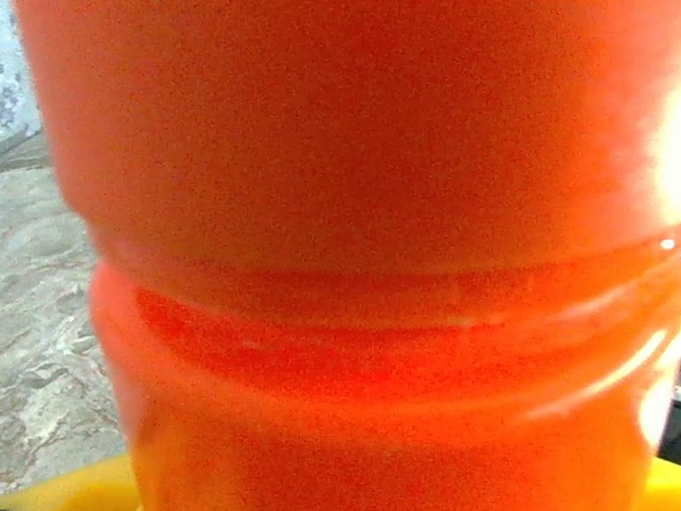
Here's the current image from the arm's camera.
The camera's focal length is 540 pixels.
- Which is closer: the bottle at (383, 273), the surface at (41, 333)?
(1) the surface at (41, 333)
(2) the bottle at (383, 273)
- 2
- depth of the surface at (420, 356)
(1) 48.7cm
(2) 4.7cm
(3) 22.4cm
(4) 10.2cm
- 2
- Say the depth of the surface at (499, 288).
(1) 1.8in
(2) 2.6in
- 1
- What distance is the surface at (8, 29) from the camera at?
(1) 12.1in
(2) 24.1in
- 2
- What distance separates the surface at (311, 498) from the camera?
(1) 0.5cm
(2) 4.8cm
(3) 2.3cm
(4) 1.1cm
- 2
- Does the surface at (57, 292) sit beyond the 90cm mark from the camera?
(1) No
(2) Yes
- 1
